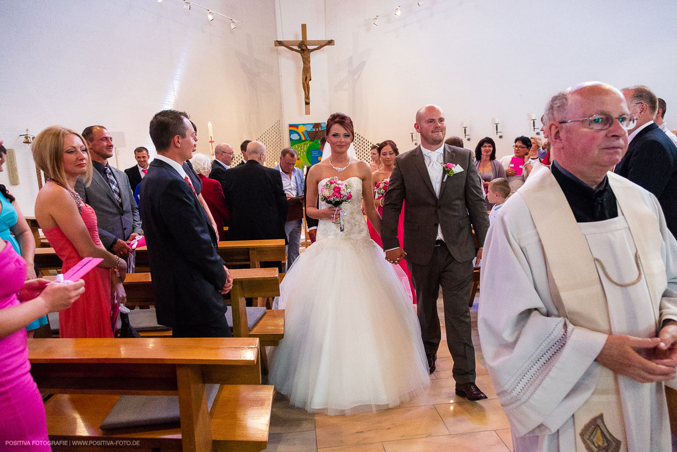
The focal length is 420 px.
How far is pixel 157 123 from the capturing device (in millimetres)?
2119

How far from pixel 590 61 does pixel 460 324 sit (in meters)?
6.51

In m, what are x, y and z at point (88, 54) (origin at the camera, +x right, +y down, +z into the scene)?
(-3.56, -2.44, 6.04)

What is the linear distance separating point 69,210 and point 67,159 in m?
0.30

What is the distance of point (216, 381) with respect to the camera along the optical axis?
5.24 ft

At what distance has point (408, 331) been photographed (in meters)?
2.88

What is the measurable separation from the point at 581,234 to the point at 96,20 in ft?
23.4

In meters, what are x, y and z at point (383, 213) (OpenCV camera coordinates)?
(0.32, -0.09, 3.00)

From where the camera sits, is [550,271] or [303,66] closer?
[550,271]

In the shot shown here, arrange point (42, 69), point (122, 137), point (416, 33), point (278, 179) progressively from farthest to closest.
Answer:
point (416, 33), point (122, 137), point (42, 69), point (278, 179)

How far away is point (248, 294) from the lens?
8.61 ft

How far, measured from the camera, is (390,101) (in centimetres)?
1049

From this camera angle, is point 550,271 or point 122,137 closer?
point 550,271

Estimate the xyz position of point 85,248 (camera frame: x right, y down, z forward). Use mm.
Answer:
(-1351, 119, 2264)

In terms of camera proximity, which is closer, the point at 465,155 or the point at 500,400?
the point at 500,400

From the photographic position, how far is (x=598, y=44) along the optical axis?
23.1 ft

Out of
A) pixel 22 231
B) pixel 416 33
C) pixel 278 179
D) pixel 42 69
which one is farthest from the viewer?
pixel 416 33

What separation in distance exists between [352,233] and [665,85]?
6.32 meters

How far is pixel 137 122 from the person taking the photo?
6.95 metres

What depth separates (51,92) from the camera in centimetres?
548

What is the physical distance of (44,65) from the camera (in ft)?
17.7

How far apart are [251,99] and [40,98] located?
5.55m

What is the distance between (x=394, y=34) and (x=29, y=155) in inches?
316
